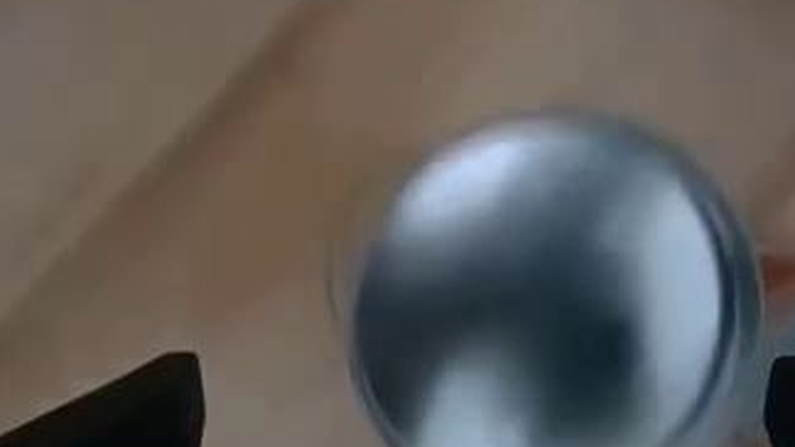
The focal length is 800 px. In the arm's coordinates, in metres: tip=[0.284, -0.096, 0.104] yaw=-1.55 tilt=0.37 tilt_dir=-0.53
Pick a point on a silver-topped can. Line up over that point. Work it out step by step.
Silver-topped can: at (545, 315)
Going straight down, the gripper lands at: (469, 374)
Gap right in the picture ≈ 0.012 m
Gap up in the picture ≈ 0.009 m
Picture right, in the arm's axes = (cos(yaw), sin(yaw)) = (cos(-1.55), sin(-1.55)) = (0.021, -1.000)
Picture up, in the arm's axes = (-sin(yaw), cos(yaw)) = (1.000, 0.021)
Move = gap right * picture right + gap up * picture up = 0.012 * (0.021, -1.000) + 0.009 * (1.000, 0.021) = (0.009, -0.012) m
Goal = tip + move = (0.284, -0.096) + (0.009, -0.012) = (0.293, -0.108) m
Length of the move = sqrt(0.009^2 + (-0.012)^2) = 0.015 m
Lined up already (within 0.02 m)? 0.015 < 0.02, so yes
